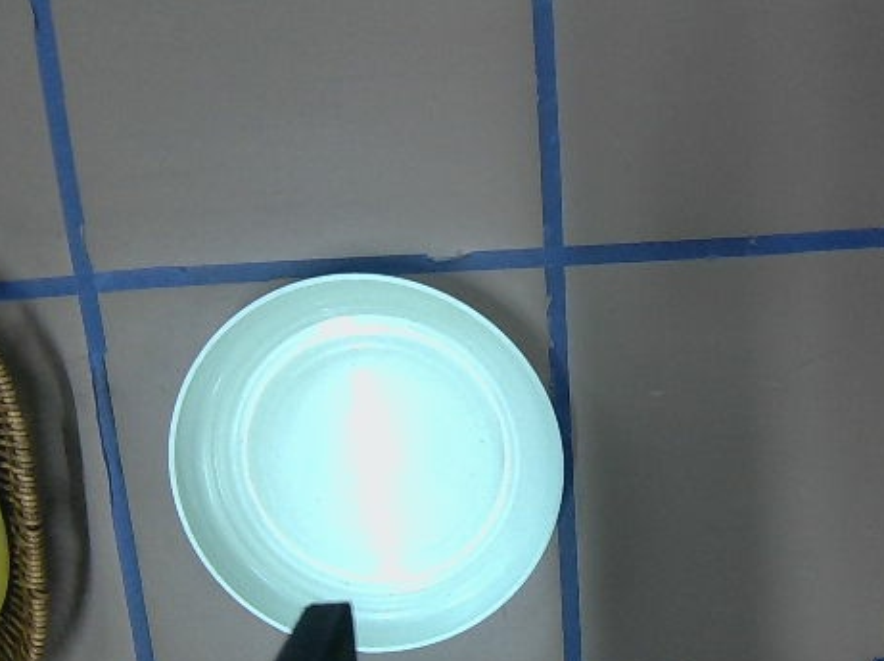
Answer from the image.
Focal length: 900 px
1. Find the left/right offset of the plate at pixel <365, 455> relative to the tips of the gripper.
I need to move sideways to line up with the plate at pixel <365, 455>, and the move is 11.9 cm to the left.
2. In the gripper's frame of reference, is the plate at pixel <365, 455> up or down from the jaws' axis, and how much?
For the arm to point straight at the plate at pixel <365, 455>, its up/down shift in the gripper's frame is 4.9 cm down.
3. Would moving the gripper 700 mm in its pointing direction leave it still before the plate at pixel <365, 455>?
No
